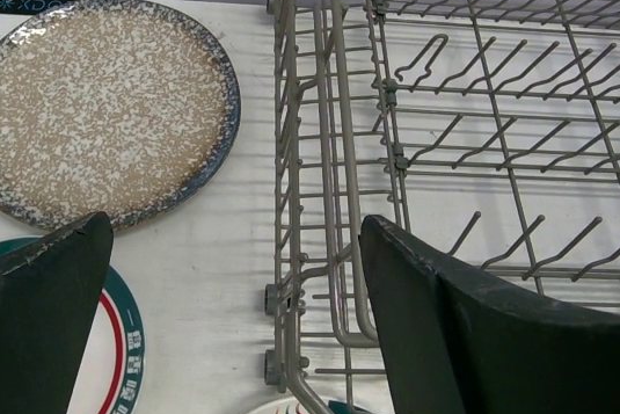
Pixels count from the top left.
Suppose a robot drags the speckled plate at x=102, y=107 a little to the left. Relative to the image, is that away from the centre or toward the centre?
Away from the centre.
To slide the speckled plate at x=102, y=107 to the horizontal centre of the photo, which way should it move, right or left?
Right.
